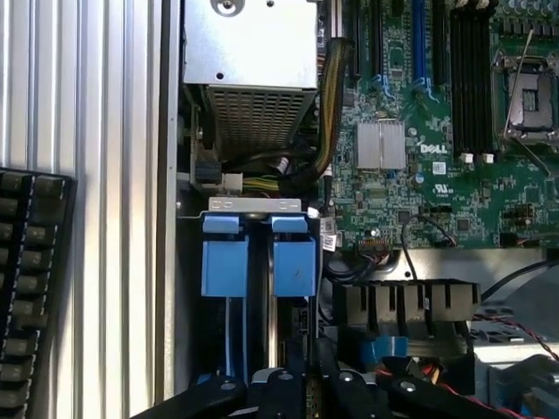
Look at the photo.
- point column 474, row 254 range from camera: 34 cm
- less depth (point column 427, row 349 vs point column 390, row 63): point column 427, row 349
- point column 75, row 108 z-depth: 31 cm
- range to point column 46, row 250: 28 cm
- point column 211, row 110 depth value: 19 cm
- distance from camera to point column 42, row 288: 27 cm
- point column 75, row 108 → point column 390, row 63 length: 29 cm
